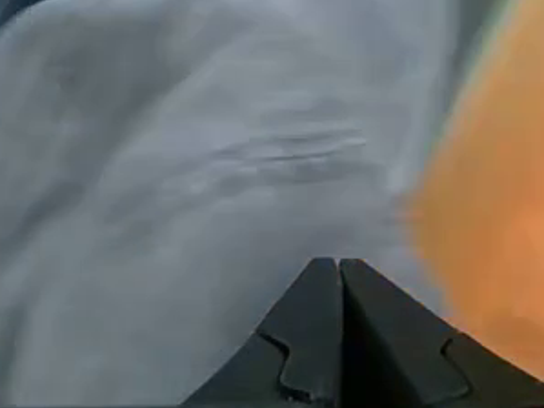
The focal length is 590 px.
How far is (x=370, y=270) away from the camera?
9.9 centimetres

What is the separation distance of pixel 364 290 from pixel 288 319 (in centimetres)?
1.6

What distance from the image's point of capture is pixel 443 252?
6.52 inches

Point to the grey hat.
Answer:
(188, 163)

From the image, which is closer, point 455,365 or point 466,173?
point 455,365

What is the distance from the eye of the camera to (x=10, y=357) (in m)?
0.157

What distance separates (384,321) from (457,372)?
1.5 centimetres

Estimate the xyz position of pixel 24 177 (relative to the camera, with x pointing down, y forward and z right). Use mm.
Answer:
(-7, 162, -67)

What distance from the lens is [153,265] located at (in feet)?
0.456

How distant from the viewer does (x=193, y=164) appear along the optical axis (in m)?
0.139

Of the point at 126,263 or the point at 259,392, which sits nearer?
the point at 259,392

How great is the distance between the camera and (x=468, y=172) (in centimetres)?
15.2

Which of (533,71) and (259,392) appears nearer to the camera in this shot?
(259,392)

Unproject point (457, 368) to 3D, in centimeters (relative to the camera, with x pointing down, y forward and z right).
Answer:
(1.8, 6.5, 2.1)

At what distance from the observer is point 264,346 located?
7.1 centimetres

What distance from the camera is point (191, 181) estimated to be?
5.46 inches

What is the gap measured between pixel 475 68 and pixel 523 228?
6.8 cm

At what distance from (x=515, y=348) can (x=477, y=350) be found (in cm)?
11.8
